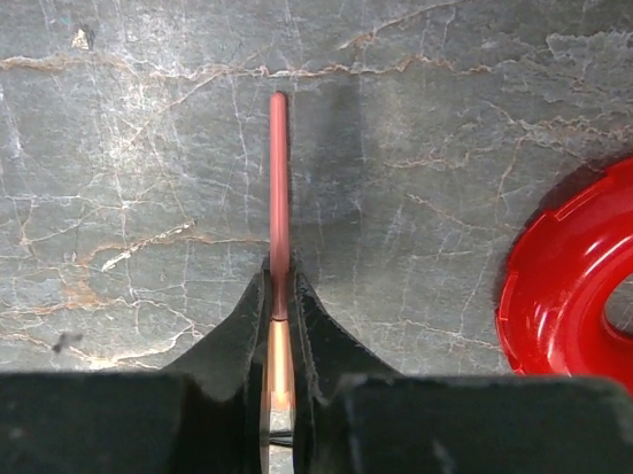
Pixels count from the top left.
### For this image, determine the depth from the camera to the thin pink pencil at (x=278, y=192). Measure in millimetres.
That's 138 mm.

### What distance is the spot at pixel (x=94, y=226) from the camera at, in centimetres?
Estimated at 14.4 cm.

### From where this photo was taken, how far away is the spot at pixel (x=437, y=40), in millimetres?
Depth: 124 mm.

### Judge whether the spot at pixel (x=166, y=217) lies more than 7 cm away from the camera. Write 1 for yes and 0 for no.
1

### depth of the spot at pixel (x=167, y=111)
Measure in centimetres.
Approximately 13.0 cm.

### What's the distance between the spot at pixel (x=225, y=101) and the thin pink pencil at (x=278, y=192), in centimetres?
They're about 2.8 cm apart.

